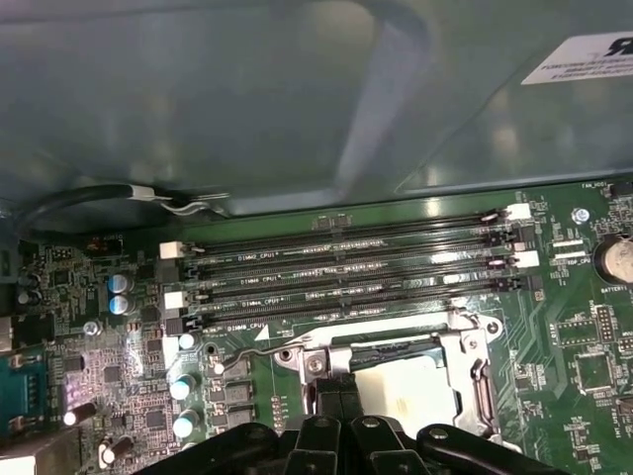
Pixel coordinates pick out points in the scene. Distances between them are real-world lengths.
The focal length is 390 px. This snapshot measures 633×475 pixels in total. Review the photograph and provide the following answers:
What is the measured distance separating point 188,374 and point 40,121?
121mm

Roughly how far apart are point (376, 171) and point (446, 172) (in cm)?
3.1

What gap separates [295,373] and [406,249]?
74 millimetres

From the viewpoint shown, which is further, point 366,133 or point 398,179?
point 398,179

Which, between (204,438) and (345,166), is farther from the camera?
(204,438)

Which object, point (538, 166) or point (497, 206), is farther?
point (497, 206)

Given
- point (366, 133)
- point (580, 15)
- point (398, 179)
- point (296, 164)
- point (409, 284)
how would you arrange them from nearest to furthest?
point (580, 15) → point (366, 133) → point (296, 164) → point (398, 179) → point (409, 284)

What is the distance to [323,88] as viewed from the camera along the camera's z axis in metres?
0.080

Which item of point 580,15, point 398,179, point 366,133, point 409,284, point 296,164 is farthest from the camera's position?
point 409,284

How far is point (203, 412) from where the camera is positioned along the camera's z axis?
168mm

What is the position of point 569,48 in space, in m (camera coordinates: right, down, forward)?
(0.047, -0.035, 0.071)

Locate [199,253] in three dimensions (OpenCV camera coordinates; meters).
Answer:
(-0.050, 0.005, 0.171)

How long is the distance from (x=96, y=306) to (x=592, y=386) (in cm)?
22.6

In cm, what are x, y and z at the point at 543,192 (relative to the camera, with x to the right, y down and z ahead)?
(11.0, -2.4, 18.7)

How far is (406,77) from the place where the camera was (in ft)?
0.254

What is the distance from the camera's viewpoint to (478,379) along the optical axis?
16.9 centimetres

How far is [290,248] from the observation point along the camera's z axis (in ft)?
0.578

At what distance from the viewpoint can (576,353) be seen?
0.587 ft

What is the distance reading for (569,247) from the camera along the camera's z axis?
18.4cm

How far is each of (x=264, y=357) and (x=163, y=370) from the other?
0.144ft

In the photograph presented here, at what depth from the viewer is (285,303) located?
0.571 ft

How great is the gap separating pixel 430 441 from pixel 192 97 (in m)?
0.099

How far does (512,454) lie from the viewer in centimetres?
9.2
